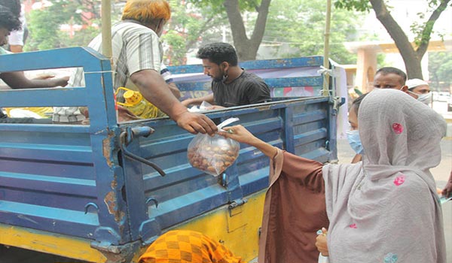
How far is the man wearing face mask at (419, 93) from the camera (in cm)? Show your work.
Endpoints: (405, 82), (431, 96)
True span ~ 30.0 cm
Span in pixels = sqrt((431 - 405)**2 + (96 - 82)**2) = 30 px
Focal length ~ 440 px
Depth = focal length * true span / span in pixels = 440 * 30.0 / 30 = 440.0 cm
